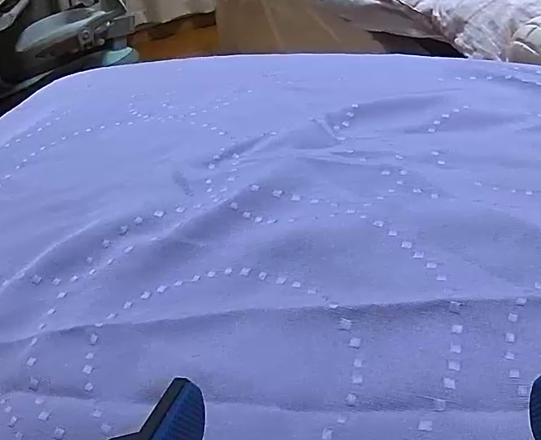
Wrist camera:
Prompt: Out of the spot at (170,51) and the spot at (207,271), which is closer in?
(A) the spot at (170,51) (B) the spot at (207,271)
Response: (B)

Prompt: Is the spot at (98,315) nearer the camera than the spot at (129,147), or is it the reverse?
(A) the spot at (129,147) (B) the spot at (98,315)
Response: (B)

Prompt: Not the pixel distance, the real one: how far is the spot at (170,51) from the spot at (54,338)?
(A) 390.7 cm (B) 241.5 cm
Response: (B)

